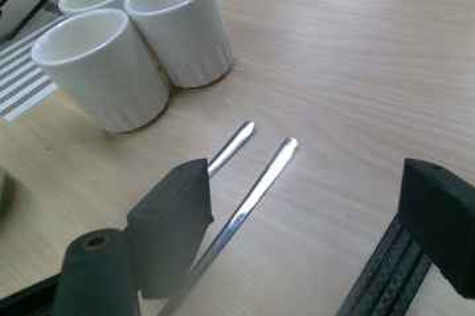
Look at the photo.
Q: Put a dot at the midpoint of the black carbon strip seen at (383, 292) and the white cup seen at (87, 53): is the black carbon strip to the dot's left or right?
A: Right
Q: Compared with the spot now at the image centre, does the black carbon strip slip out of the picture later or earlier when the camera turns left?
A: Earlier
